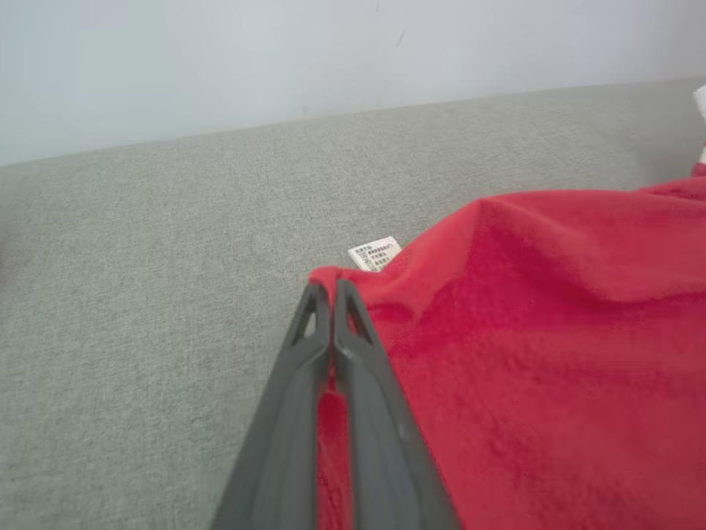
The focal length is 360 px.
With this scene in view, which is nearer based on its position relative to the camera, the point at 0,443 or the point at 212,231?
the point at 0,443

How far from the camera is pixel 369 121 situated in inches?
12.12

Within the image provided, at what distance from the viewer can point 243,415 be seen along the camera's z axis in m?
0.128

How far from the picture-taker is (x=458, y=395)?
14.0cm

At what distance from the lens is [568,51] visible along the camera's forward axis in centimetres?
53.1

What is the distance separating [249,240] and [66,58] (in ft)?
1.141

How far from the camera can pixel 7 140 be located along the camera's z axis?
1.194ft

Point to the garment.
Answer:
[580,331]

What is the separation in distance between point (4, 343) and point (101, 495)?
0.091m

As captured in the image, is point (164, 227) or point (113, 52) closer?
point (164, 227)

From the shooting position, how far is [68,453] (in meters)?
0.115

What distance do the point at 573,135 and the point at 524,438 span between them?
0.252 m

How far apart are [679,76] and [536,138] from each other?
585 millimetres

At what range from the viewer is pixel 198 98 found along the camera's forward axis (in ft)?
1.343

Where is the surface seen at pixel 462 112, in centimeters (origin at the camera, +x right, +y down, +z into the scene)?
(9.7, -13.5, 32.8)

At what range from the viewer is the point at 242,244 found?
7.31 inches

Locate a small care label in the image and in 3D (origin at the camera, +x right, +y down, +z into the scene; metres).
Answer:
(374, 255), at (0.011, -0.005, 0.185)

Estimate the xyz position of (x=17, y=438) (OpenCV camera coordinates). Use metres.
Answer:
(-0.128, 0.066, 0.116)

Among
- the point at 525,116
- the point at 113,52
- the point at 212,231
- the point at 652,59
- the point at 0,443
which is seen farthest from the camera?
the point at 652,59
